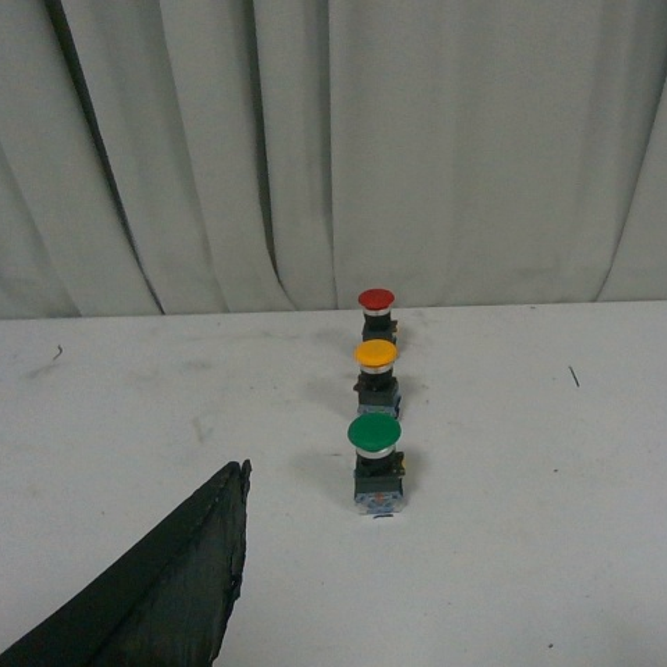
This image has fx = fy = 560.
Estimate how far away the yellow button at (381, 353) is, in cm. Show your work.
True size: about 3.6 cm
Opposite edges: (355, 353), (396, 353)
Size in the image = 396 - 355 = 41 px
Distance = focal length * true size / size in the image = 560 * 3.6 / 41 = 49.2 cm
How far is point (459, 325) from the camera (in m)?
0.671
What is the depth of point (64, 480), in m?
0.466
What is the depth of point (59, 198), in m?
0.608
